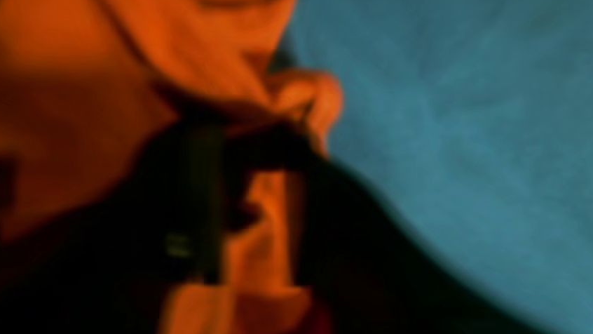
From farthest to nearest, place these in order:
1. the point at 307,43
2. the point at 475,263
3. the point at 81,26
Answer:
the point at 475,263
the point at 307,43
the point at 81,26

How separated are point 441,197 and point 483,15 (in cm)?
5.9

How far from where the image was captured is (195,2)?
8.8 cm

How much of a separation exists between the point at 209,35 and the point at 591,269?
0.586 feet

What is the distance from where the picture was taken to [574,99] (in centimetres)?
14.4

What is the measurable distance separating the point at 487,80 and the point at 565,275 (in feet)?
0.307

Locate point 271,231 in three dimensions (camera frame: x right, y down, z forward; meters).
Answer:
(-0.007, 0.017, 0.100)

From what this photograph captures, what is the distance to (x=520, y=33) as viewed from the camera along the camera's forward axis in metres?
0.130

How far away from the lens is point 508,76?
0.133 metres

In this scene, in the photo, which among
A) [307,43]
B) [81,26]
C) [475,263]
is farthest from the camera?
[475,263]

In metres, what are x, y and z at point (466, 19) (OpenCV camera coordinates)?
(0.050, -0.044, 0.123)

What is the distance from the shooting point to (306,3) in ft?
0.347

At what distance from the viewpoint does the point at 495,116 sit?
13.6 cm

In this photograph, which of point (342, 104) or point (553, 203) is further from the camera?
point (553, 203)

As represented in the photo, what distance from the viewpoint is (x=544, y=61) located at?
0.136m

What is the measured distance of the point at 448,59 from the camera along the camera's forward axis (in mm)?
125

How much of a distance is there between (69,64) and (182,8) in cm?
2.9

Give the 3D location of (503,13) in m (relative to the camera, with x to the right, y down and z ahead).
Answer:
(0.063, -0.047, 0.126)

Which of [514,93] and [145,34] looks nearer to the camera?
[145,34]

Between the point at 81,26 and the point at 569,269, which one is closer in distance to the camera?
the point at 81,26

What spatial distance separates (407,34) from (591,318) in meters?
0.155

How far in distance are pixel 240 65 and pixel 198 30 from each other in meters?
0.013

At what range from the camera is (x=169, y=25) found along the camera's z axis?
0.285ft
